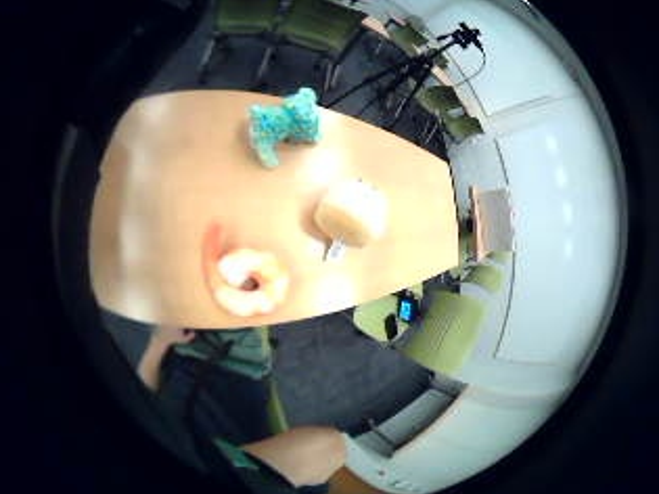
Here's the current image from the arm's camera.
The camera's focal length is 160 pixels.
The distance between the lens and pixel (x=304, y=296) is 283 mm.
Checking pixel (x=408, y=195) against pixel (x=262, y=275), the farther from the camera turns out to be pixel (x=408, y=195).
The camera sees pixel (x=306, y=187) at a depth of 282 mm.
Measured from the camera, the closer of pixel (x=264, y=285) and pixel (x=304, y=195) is pixel (x=264, y=285).
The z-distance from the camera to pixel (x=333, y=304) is 309 mm.
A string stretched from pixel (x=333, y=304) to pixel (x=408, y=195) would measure 359 mm.
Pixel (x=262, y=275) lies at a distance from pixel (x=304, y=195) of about 158 mm.
